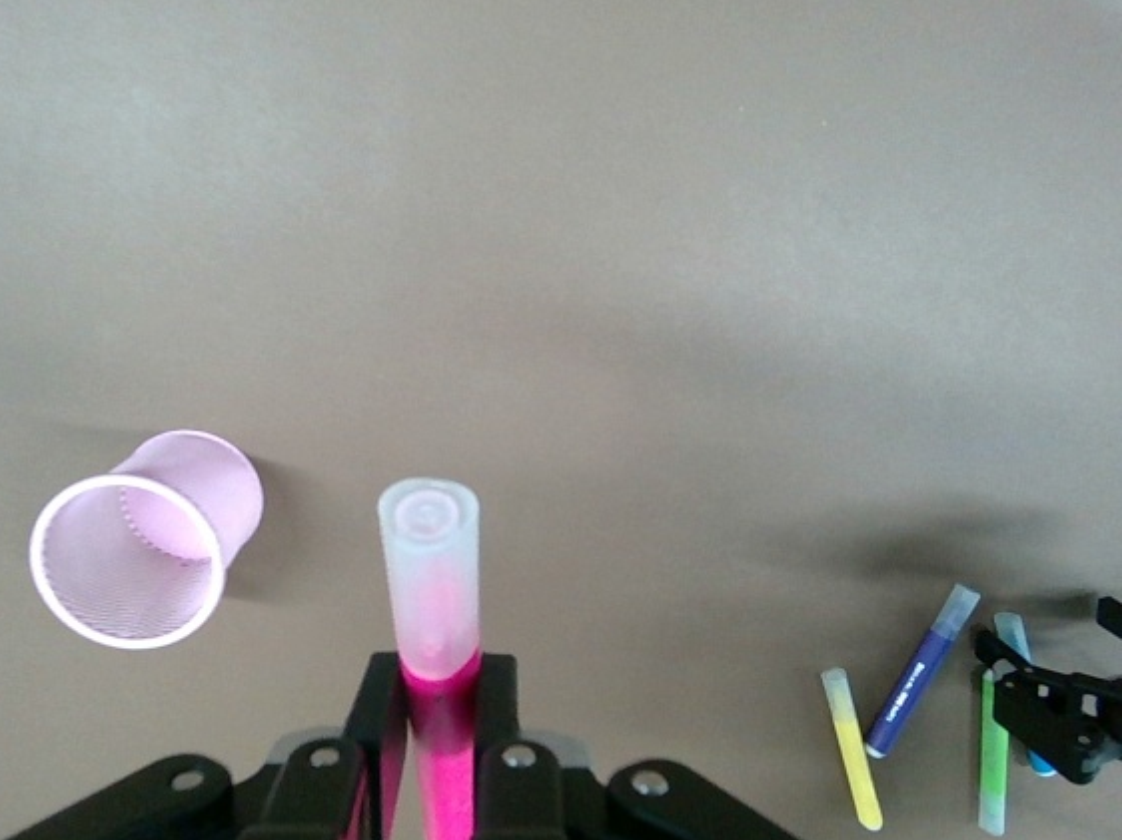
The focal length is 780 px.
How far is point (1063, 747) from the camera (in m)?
0.43
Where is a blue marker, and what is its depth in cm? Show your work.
Position in the image: (933, 649)
Edge pixels: (871, 753), (969, 588)
Size in the image = sqrt((969 - 871)**2 + (753 - 588)**2) = 192 px
Physical size ~ 13.0 cm
Depth = focal length * physical size / size in the image = 780 * 13.0 / 192 = 52.8 cm
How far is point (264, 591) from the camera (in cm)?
47.9
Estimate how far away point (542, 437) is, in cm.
46.2
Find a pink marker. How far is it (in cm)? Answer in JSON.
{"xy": [428, 515], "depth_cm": 11.9}
